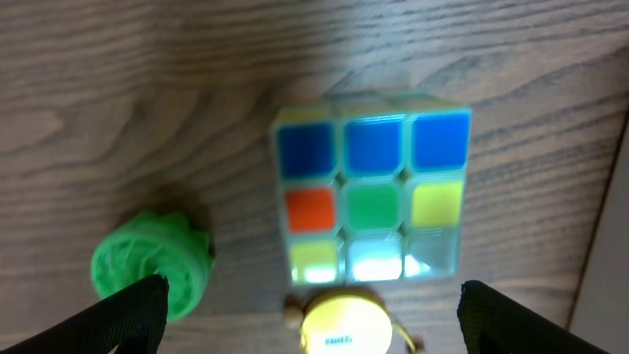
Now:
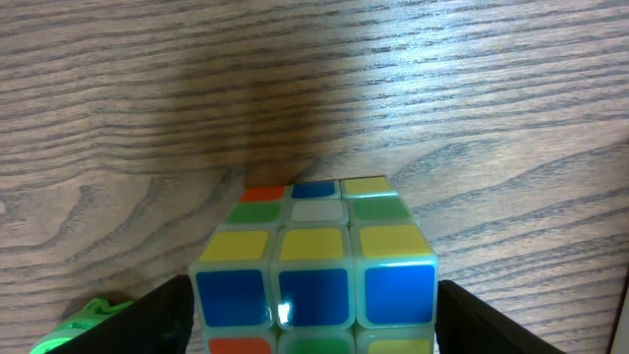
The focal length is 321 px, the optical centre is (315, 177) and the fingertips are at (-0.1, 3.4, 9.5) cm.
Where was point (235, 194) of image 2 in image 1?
[277, 104]
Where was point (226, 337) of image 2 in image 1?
[299, 188]
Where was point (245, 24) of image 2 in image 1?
out of view
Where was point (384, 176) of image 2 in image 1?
[408, 87]
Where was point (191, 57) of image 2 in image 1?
out of view
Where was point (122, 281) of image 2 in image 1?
[169, 194]
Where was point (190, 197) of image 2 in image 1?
[233, 110]
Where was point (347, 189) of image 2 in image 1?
[380, 92]
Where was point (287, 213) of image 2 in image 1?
[335, 103]
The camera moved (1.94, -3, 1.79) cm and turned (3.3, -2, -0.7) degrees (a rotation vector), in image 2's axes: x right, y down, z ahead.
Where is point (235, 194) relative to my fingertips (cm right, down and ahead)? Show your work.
Match in image 1: (277, 104)
Lens distortion: small
With the camera's turn undone = (277, 104) rotated by (-3.3, 2, 0.7) degrees = (289, 123)
Disparity in y = 123 - 194 = -71 px
Pixels from centre = 123 - 177 = -54 px
Depth = (focal length × move down - pixels from centre × move ahead) / disparity = (321 × (-3) - (-54) × 1.79) / (-71) = (-963 - (-96.66)) / (-71) = -866.34 / (-71) = 12.2 cm
Right of the camera = (x - centre x) × depth / focal length = (235 - 315) × 12.2 / 321 = -3.0 cm
Down from the camera = (y - centre y) × depth / focal length = (194 - 177) × 12.2 / 321 = 0.6 cm
From the fingertips = (right, down, depth) - fingertips = (-3.0, 0.6, 12.2) - (-0.1, 3.4, 9.5) = (-2.9, -2.8, 2.7) cm
Between the fingers? no
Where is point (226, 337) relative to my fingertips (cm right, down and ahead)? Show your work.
Match in image 1: (299, 188)
Lens distortion: small
With the camera's turn undone = (299, 188) rotated by (-3.3, 2, 0.7) degrees = (310, 206)
Disparity in y = 206 - 337 = -131 px
Pixels from centre = 206 - 177 = 29 px
Depth = (focal length × move down - pixels from centre × move ahead) / disparity = (321 × (-3) - 29 × 1.79) / (-131) = (-963 - 51.91) / (-131) = -1014.91 / (-131) = 7.7 cm
Right of the camera = (x - centre x) × depth / focal length = (226 - 315) × 7.7 / 321 = -2.1 cm
Down from the camera = (y - centre y) × depth / focal length = (337 - 177) × 7.7 / 321 = 3.8 cm
From the fingertips = (right, down, depth) - fingertips = (-2.1, 3.8, 7.7) - (-0.1, 3.4, 9.5) = (-2.0, 0.4, -1.8) cm
Between the fingers? maybe
